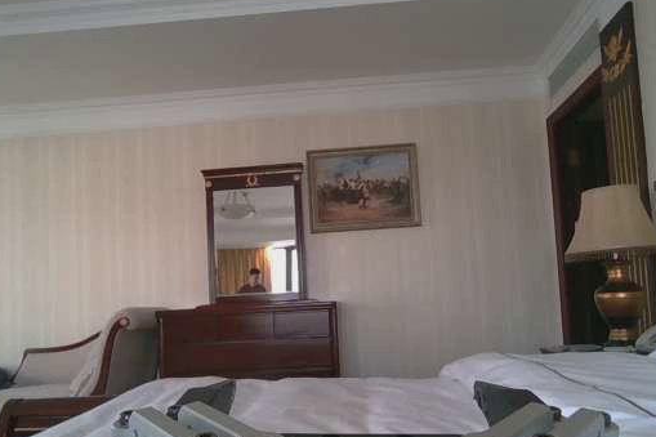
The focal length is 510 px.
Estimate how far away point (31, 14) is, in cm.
277.0
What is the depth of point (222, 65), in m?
3.332
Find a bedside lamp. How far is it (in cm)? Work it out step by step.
Location: (616, 231)
Endpoints: (585, 191), (644, 307)
Size in the image = sqrt((644 - 585)^2 + (307 - 191)^2) = 130 px
Real size: about 57.9 cm
Distance = focal length * real size / size in the image = 510 * 57.9 / 130 = 227.1 cm
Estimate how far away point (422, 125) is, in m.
3.660
